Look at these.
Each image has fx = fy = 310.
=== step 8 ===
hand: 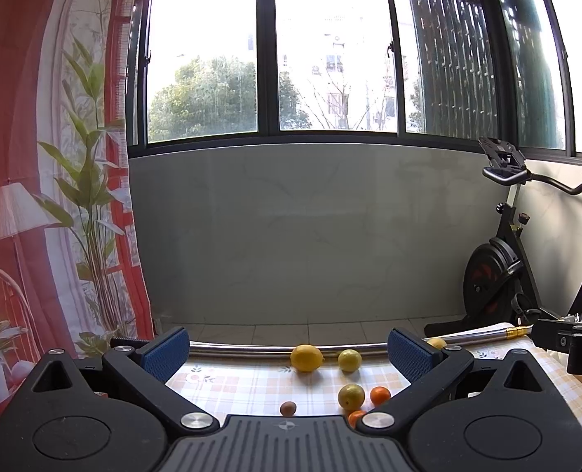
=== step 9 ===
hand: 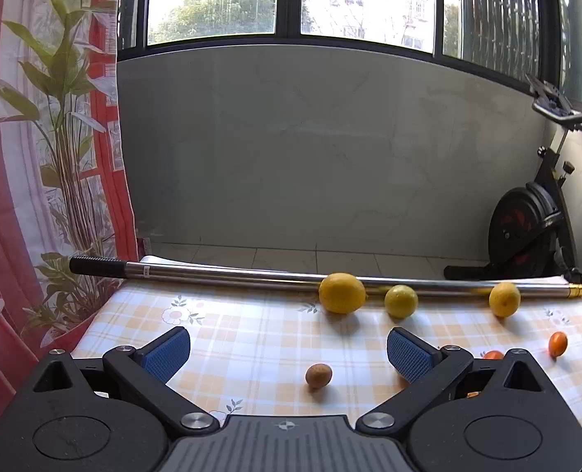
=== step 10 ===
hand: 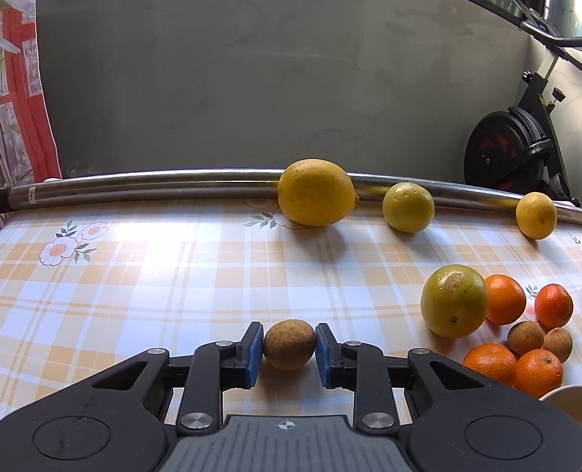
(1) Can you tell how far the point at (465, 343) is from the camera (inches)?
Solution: It's roughly 6.9 in from the lens.
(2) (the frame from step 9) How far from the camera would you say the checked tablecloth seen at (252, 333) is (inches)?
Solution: The depth is 14.7 in.
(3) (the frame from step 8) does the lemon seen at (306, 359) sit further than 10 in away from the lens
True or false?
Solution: True.
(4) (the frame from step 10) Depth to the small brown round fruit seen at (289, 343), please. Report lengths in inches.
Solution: Approximately 5.2 in.
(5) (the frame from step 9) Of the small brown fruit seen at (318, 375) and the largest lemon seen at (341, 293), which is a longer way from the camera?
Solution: The largest lemon, it's more distant.
